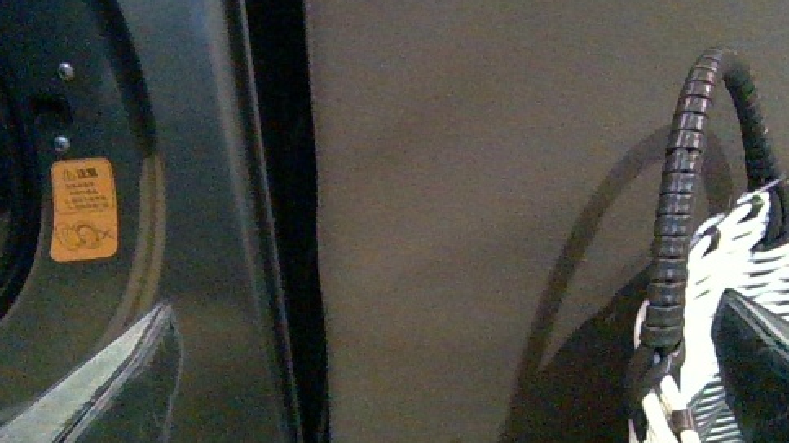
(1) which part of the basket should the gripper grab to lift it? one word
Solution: handle
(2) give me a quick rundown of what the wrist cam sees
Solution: On the left is the dark front of what looks like a washing machine, with an orange warning sticker on it. A black and white woven basket with an arched handle is at the right edge, in front of a plain brown surface. The gripper's fingers poke in at the lower left and right.
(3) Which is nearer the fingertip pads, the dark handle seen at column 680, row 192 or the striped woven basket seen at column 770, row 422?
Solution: Closer one's the striped woven basket.
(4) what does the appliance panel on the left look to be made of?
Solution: painted metal, by the look of it
